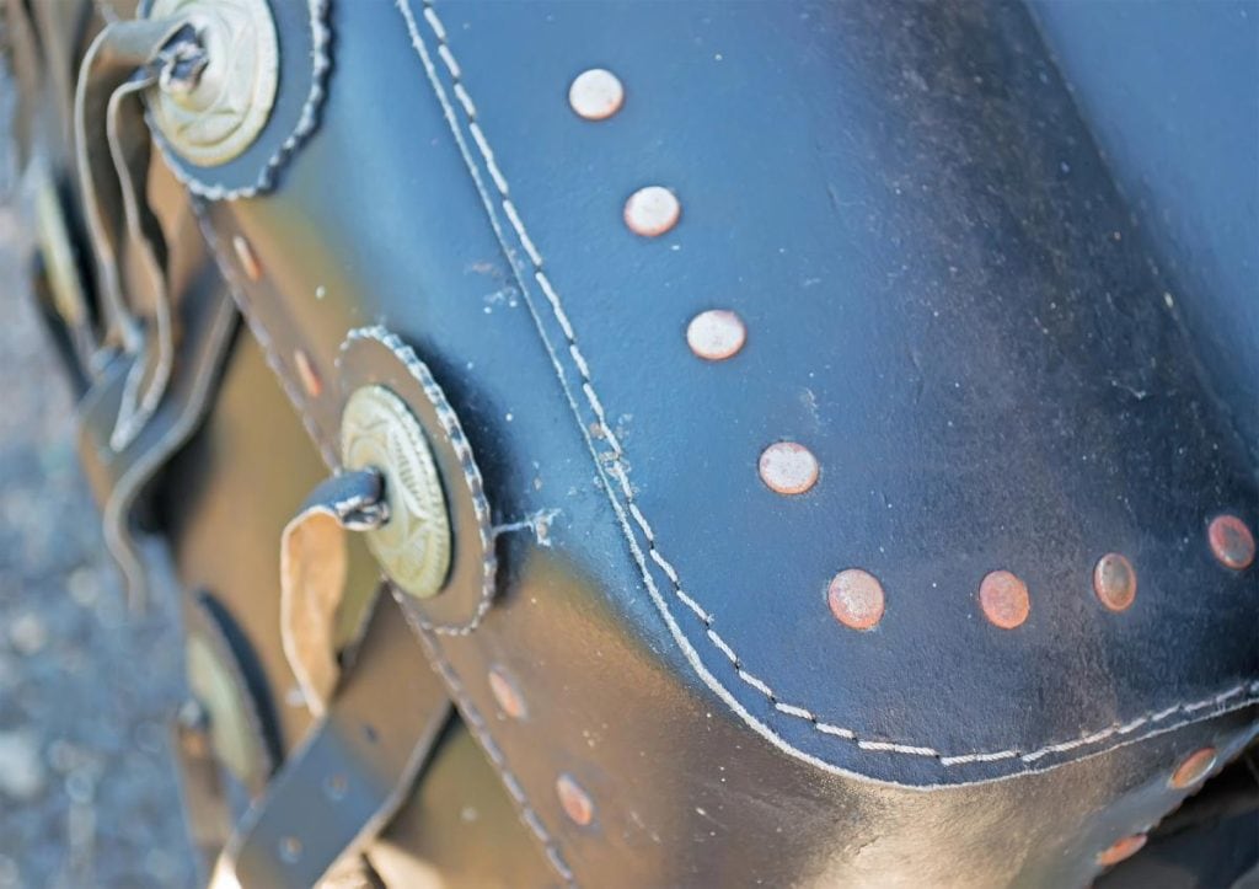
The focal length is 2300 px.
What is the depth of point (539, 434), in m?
0.36
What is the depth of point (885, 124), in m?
0.37
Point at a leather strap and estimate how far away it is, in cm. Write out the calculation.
Location: (320, 576)
Edge pixels: (310, 710), (346, 472)
Size in the image = sqrt((346 - 310)**2 + (710 - 472)**2) = 241 px
Actual size ~ 4.4 cm
Distance = focal length * actual size / size in the image = 2300 * 4.4 / 241 = 42.0 cm
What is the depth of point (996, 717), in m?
0.35
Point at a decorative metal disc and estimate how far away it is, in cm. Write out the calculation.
Location: (405, 488)
Edge pixels: (369, 385), (432, 594)
Size in the image = sqrt((432 - 369)**2 + (594 - 385)**2) = 218 px
Actual size ~ 3.6 cm
Distance = focal length * actual size / size in the image = 2300 * 3.6 / 218 = 38.0 cm
